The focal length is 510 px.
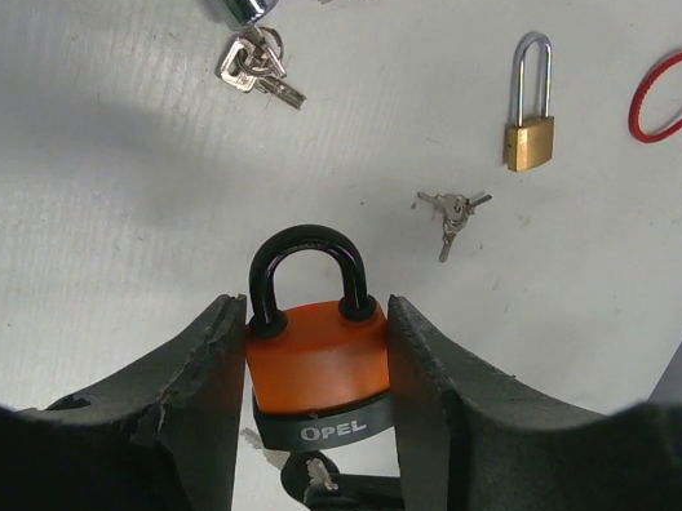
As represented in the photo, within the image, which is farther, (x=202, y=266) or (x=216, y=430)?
(x=202, y=266)

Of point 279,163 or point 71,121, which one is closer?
point 71,121

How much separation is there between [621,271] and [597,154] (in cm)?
14.6

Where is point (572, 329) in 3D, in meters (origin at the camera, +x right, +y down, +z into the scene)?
(0.200, 0.064, 0.447)

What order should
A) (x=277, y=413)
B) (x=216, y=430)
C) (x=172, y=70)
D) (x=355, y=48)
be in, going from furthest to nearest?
(x=355, y=48) → (x=172, y=70) → (x=277, y=413) → (x=216, y=430)

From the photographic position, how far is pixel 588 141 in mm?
341

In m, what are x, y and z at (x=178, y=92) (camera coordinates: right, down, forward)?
(-0.061, -0.062, 0.186)

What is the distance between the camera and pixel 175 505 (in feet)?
0.244

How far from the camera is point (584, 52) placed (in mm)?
301

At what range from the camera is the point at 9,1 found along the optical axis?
0.147m

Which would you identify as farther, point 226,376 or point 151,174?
point 151,174

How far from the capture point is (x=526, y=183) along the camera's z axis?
32.4cm

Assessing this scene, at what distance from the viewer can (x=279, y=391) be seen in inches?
5.78

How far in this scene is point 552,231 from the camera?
364 mm

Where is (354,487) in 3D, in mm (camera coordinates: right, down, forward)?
(5, 90, 198)

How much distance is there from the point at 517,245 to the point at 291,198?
0.184m

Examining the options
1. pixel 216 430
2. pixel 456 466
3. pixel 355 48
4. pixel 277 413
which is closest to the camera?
pixel 456 466

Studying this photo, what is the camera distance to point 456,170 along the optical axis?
0.285 m

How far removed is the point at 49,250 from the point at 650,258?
19.11 inches

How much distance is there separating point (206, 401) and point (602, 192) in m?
0.366

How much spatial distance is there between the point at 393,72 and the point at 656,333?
1.593ft

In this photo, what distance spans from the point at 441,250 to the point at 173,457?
0.252 metres

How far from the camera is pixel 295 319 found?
14.8 cm
